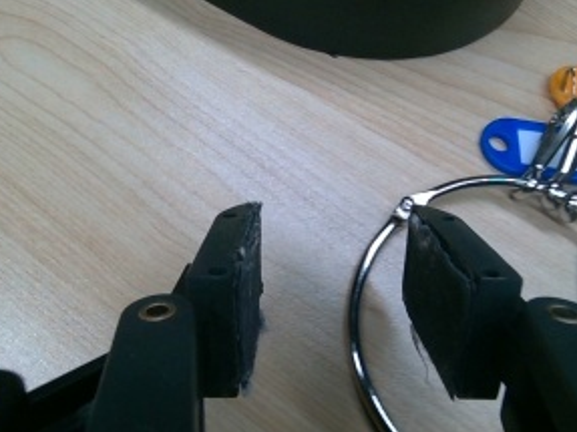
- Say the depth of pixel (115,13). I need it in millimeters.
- 155 mm.
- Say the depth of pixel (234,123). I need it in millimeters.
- 139 mm.
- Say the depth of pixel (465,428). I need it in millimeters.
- 105 mm.
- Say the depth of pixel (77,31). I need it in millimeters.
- 151 mm.
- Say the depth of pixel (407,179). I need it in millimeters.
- 134 mm.
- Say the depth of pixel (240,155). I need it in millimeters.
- 134 mm.
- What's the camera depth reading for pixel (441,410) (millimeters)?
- 106 mm.
